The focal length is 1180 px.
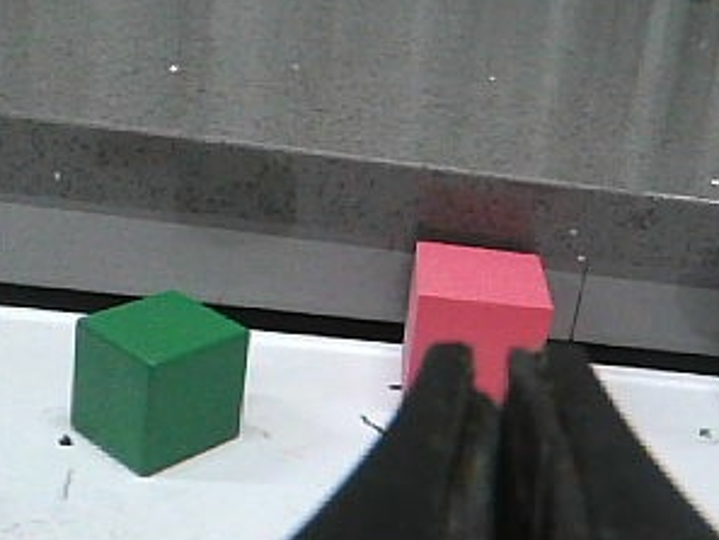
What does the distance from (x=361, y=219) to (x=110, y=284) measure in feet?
0.42

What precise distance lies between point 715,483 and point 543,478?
1.457 feet

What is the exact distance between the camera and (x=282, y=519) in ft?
1.53

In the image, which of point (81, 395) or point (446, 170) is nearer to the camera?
point (81, 395)

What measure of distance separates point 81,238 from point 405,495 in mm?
526

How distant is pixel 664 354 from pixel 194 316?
248 millimetres

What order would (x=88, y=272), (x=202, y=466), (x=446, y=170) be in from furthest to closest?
(x=88, y=272), (x=446, y=170), (x=202, y=466)

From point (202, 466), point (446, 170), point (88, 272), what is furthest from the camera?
point (88, 272)

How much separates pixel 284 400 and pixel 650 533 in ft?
1.53

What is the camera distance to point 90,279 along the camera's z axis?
0.61 metres

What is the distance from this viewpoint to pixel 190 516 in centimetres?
46.3

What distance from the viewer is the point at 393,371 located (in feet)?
1.89

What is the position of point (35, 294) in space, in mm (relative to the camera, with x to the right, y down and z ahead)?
(-156, 10, 613)

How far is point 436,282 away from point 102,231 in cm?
17.2

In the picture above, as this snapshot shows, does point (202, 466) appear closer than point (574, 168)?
Yes

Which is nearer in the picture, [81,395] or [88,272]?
[81,395]

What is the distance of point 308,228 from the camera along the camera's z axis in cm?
58.7

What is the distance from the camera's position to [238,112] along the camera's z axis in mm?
609

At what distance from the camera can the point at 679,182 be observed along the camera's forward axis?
58.7cm

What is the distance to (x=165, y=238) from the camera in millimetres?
595

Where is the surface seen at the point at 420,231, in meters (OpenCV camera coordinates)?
(0.029, -0.019, 0.583)

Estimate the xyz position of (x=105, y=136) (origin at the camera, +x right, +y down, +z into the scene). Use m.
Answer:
(-0.117, -0.063, 0.571)

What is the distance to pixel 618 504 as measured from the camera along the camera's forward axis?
0.288 feet
